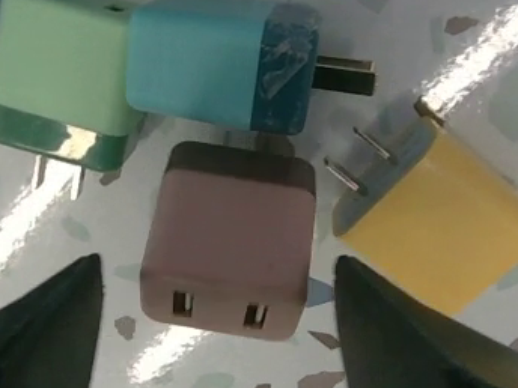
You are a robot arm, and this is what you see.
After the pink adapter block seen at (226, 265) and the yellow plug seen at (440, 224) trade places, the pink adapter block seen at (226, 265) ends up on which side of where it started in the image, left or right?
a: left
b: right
b
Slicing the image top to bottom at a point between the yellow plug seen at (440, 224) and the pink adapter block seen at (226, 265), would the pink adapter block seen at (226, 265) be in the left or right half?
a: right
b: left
b
